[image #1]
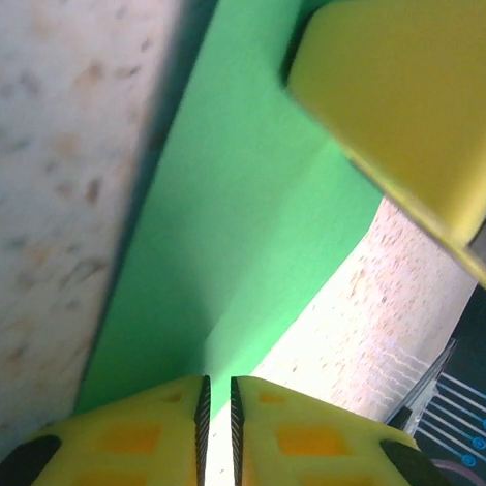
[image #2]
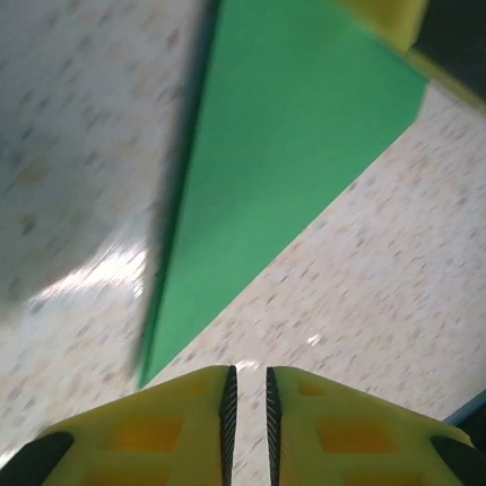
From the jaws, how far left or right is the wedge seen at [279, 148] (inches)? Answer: 0.3 inches right
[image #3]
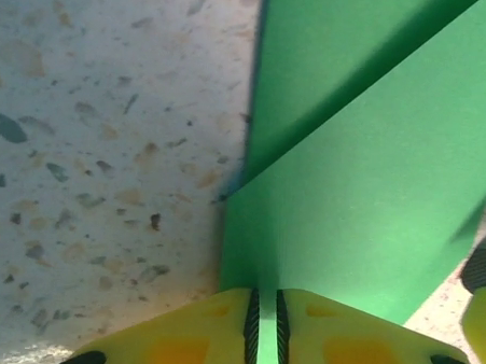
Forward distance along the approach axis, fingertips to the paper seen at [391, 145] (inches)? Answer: Approximately 1.2 inches
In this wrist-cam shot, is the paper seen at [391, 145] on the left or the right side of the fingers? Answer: Right
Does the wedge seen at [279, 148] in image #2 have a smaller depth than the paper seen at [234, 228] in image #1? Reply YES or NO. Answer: NO
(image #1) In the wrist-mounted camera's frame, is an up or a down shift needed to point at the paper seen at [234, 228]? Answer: Up
